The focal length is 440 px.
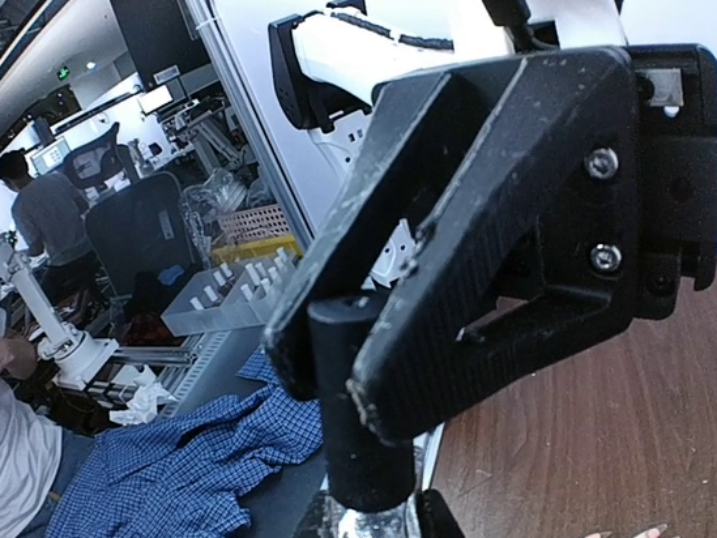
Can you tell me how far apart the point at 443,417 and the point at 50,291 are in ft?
9.04

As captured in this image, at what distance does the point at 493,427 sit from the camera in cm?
46.3

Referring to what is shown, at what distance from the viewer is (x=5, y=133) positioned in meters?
4.09

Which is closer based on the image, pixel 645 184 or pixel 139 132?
pixel 645 184

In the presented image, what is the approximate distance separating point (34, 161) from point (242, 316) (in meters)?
3.10

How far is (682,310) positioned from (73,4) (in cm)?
514.6

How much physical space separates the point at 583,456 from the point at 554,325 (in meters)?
0.40

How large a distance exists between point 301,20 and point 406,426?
1.197 feet

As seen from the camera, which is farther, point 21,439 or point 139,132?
point 139,132

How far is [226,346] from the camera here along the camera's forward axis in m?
0.80

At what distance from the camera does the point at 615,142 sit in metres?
0.07

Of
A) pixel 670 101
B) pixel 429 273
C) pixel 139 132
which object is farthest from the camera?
pixel 139 132

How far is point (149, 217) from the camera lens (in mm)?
1361

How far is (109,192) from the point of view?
55.96 inches

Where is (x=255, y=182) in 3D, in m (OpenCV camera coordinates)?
(-0.232, -0.195, 0.969)

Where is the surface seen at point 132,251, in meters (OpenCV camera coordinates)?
(-0.792, -0.063, 1.420)

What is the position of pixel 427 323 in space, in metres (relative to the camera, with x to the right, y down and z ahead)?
(0.010, 0.008, 0.061)

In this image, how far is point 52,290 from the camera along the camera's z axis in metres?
2.16

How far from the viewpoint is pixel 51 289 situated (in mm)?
2158

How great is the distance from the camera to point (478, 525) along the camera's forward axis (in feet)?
1.22

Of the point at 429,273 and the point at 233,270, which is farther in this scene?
the point at 233,270

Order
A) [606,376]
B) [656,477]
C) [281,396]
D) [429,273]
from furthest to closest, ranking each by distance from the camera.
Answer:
[281,396] > [606,376] > [656,477] > [429,273]

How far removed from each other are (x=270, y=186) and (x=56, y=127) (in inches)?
135.27
